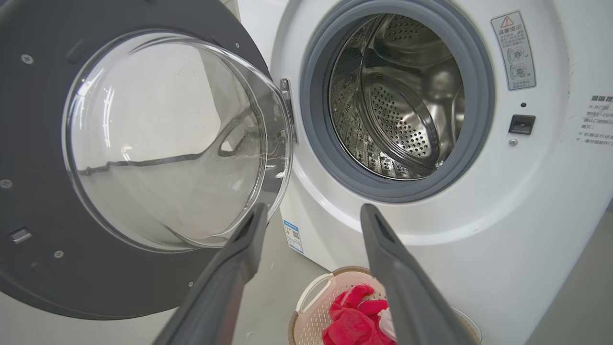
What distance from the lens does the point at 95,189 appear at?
246 millimetres

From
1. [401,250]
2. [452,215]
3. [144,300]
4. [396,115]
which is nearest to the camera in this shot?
[401,250]

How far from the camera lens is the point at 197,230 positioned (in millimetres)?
361

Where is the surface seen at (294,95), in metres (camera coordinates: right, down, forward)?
(-0.022, -0.214, 0.519)

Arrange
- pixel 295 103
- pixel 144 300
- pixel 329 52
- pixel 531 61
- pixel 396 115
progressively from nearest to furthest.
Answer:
1. pixel 531 61
2. pixel 144 300
3. pixel 329 52
4. pixel 295 103
5. pixel 396 115

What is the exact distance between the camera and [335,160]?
540mm

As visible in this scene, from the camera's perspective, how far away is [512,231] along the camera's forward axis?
31.1cm

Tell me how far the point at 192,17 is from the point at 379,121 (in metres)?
0.656

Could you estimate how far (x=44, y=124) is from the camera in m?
0.204

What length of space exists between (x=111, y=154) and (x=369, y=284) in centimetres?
53.1

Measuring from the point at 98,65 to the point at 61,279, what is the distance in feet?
0.722

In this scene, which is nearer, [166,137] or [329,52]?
[166,137]

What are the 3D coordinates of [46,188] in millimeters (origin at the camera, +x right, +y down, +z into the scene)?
(-241, -3, 209)

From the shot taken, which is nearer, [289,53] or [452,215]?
[452,215]

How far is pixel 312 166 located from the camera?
1.899ft

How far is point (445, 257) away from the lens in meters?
0.403

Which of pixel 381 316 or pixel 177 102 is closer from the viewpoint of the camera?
pixel 177 102

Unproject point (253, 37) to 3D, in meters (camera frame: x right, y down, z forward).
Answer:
(-0.110, -0.331, 0.495)

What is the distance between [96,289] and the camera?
0.252 metres

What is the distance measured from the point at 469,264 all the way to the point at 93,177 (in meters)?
0.530

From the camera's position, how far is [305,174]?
1.983 ft

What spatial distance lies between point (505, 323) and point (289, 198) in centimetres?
53.0

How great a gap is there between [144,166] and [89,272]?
0.130m
